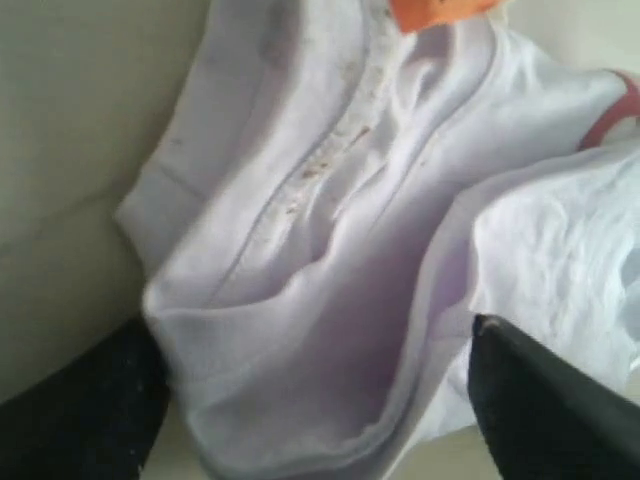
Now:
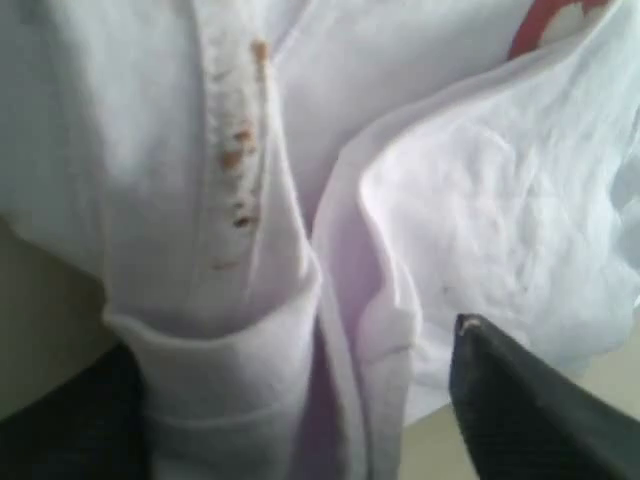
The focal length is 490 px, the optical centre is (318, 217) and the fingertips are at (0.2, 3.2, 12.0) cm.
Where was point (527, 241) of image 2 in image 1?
[562, 296]
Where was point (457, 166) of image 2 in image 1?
[529, 224]
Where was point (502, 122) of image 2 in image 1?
[566, 197]
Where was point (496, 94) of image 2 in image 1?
[570, 174]
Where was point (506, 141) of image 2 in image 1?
[564, 212]
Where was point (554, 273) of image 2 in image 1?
[576, 327]
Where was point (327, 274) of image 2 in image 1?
[429, 280]
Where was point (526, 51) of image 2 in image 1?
[592, 146]
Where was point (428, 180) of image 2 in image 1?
[510, 231]
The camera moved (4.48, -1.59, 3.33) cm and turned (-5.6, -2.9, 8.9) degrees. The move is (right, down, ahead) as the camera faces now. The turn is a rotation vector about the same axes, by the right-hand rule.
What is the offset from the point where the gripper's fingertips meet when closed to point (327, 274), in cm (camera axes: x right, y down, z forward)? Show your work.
Same point in image 1: (429, 280)
Lens distortion: small
With the camera's turn undone = (429, 280) rotated by (5.6, 2.9, -8.9) degrees = (459, 213)
Parallax in x = 459 - 327 = 132 px
Pixels from centre = 459 - 318 = 141 px
Depth = (focal length * move right - pixels from centre * move ahead) / parallax = (490 * 4.48 - 141 * 3.33) / 132 = (2195.2 - 469.53) / 132 = 1725.67 / 132 = 13.1 cm
Right of the camera = (x - centre x) * depth / focal length = (327 - 318) * 13.1 / 490 = 0.2 cm
Down from the camera = (y - centre y) * depth / focal length = (274 - 217) * 13.1 / 490 = 1.5 cm
From the fingertips = (right, down, depth) - fingertips = (0.2, 1.5, 13.1) - (0.2, 3.2, 12.0) = (0.0, -1.7, 1.1) cm
Between the fingers? no
